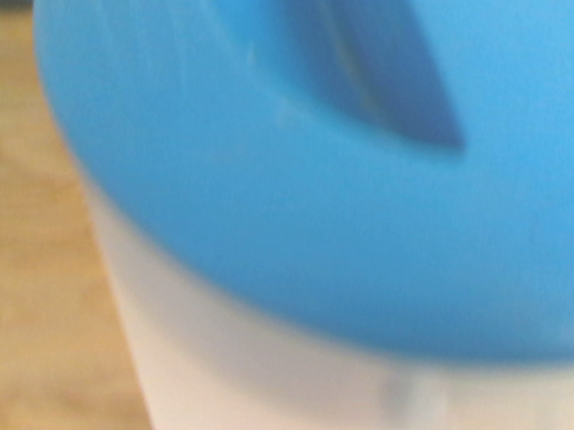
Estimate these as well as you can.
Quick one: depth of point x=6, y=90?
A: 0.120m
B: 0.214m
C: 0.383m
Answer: C
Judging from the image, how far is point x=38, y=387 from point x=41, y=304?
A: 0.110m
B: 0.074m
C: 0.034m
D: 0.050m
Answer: C
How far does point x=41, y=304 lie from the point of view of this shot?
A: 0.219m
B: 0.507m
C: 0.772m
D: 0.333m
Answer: D
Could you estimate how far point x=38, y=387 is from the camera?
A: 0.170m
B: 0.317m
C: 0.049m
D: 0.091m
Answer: B
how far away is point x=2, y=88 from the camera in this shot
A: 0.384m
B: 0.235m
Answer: A
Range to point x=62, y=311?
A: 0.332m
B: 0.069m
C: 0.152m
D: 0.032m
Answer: A
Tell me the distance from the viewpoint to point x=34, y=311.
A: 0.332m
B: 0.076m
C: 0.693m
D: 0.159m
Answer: A
